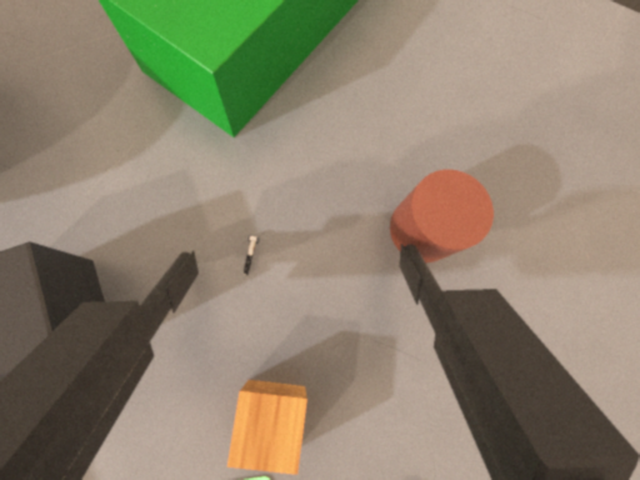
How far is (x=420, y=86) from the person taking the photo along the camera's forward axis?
0.177 meters

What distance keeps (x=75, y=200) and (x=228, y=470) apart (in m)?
0.129

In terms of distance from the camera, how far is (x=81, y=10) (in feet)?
0.566

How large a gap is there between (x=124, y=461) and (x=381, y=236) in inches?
5.33

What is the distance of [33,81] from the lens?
0.532 feet

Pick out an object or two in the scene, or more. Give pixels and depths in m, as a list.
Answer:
- cube (39, 296): 0.106 m
- bolt (250, 253): 0.148 m
- cap (443, 215): 0.129 m

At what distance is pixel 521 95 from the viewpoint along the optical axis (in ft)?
0.592

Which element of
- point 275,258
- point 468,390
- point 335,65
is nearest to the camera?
point 468,390

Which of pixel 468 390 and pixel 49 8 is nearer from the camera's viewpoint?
pixel 468 390

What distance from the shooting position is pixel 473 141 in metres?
0.172

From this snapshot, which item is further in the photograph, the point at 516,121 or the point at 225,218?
the point at 516,121

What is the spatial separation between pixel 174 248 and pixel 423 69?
151mm

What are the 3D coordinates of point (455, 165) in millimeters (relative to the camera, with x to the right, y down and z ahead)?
(66, -36, 168)

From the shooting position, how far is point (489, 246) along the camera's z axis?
16.0cm

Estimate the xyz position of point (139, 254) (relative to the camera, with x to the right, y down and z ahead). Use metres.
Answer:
(-0.077, 0.006, 0.148)

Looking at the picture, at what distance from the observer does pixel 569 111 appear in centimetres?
18.0

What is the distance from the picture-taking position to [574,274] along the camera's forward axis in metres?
0.160

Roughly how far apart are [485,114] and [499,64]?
0.105 feet
